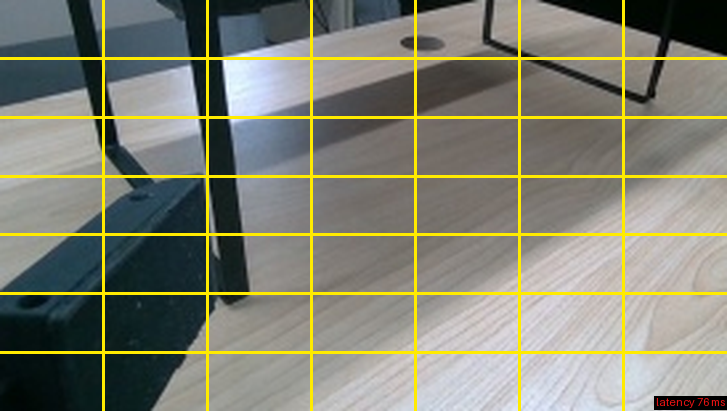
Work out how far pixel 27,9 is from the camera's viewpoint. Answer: about 1.455 metres
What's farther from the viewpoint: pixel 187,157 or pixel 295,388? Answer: pixel 187,157
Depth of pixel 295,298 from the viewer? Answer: about 0.388 metres
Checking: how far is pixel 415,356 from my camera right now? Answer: about 0.346 metres
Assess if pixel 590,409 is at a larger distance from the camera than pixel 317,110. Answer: no
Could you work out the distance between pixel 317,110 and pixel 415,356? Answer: about 0.349 metres
